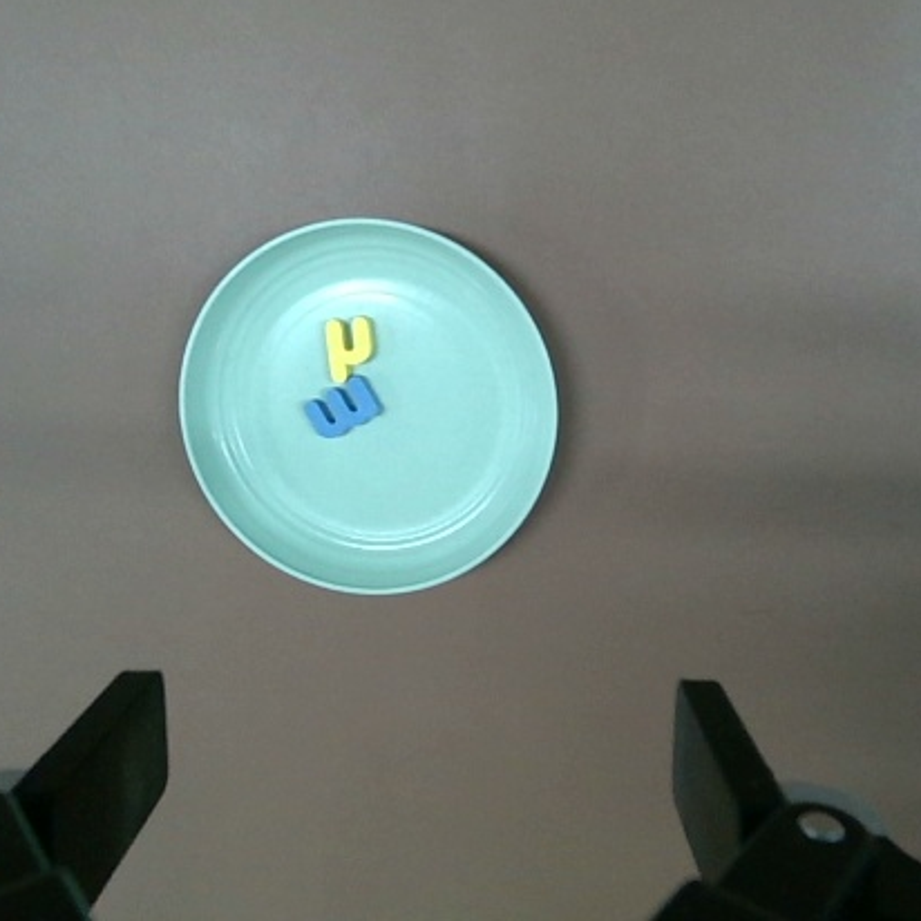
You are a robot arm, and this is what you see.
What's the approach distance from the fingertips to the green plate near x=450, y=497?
Approximately 31.0 cm.
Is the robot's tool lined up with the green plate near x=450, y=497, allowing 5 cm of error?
Yes.
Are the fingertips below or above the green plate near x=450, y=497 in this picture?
Below.
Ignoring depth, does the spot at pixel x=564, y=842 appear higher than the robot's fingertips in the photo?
No.
